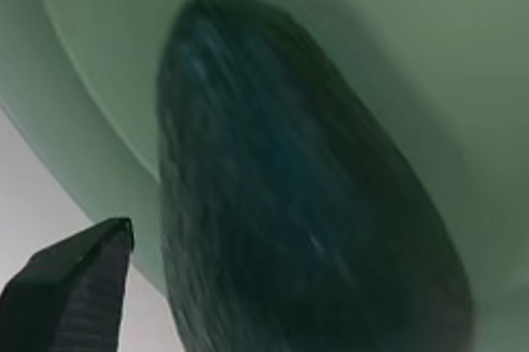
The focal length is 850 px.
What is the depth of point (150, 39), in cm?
18.5
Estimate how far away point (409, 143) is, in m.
0.19
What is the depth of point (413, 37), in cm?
18.6
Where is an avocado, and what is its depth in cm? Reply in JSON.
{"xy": [305, 296], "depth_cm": 13.9}
